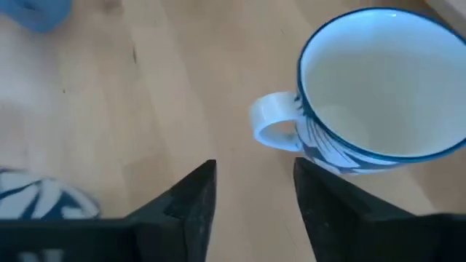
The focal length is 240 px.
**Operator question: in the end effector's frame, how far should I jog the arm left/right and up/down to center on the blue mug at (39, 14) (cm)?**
left 23.7, up 8.6

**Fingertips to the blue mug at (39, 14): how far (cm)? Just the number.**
32.7

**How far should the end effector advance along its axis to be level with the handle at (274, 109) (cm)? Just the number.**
2.2

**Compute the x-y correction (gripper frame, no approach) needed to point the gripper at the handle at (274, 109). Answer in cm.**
right 1.0, up 2.3

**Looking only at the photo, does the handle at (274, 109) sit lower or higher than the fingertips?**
higher

